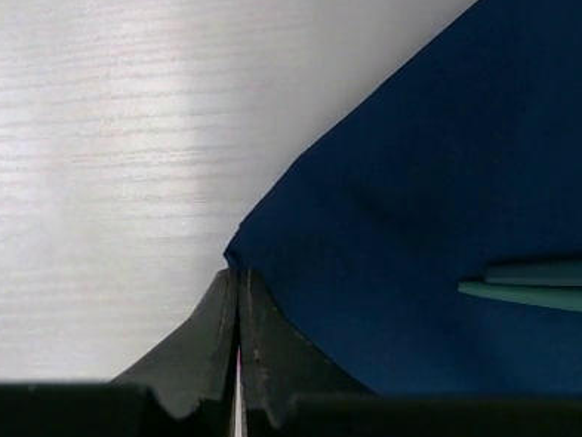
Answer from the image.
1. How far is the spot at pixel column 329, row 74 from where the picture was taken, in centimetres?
About 16.5 centimetres.
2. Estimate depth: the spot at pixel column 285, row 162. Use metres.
About 0.174 metres.
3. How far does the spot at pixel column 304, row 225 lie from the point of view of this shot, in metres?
About 0.178 metres.
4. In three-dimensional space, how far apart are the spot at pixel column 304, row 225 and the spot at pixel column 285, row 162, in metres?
About 0.020 metres.
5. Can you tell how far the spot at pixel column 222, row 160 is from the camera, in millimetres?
About 176 millimetres.
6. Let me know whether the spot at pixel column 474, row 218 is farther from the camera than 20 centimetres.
No.
